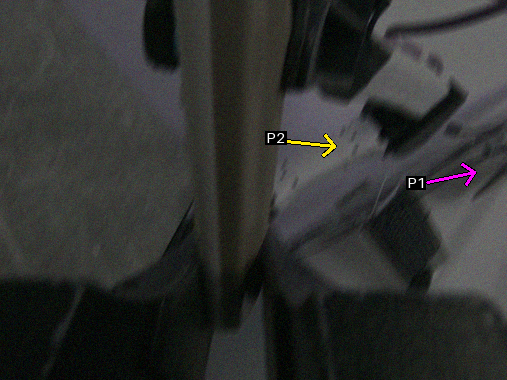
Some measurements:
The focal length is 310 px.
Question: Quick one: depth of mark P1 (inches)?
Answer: 29.7

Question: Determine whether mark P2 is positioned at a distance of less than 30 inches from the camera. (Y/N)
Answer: Y.

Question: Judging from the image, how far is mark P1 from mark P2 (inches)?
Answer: 20.5

